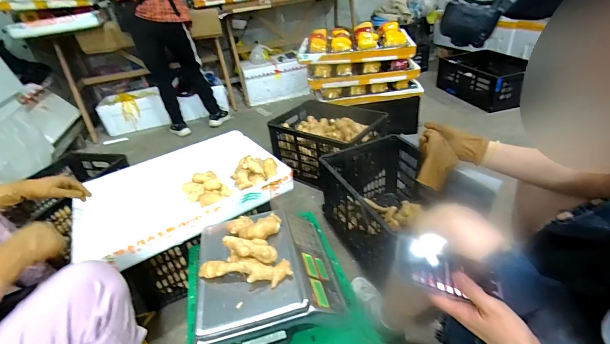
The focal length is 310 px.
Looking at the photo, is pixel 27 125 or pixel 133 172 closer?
pixel 133 172

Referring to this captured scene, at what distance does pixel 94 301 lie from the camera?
21.11 inches

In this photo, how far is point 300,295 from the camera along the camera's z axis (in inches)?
24.38

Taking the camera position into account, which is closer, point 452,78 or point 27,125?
point 27,125

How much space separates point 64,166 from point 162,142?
808 millimetres

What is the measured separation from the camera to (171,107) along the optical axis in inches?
88.09

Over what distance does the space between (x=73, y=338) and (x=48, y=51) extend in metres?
2.372

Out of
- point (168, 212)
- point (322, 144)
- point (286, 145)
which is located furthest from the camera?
point (286, 145)

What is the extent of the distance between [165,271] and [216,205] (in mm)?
332

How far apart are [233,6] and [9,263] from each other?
2.208 metres

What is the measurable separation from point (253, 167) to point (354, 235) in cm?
46.0

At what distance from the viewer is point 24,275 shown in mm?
835

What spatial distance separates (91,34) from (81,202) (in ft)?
5.254

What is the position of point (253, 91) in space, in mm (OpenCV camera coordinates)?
(-427, -668, 2555)

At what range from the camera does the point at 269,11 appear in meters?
2.526

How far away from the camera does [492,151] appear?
62.3cm

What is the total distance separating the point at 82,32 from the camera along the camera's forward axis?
1.948 metres

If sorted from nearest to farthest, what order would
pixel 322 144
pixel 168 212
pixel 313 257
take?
pixel 313 257 < pixel 168 212 < pixel 322 144

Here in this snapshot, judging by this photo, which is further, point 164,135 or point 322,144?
point 164,135

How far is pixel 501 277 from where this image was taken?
466mm

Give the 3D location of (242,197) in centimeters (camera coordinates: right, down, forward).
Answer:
(-18.1, 7.5, 89.0)

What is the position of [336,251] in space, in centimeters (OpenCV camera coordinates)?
(12.0, 30.5, 118.2)

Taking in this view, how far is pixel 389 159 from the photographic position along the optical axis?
1318 millimetres
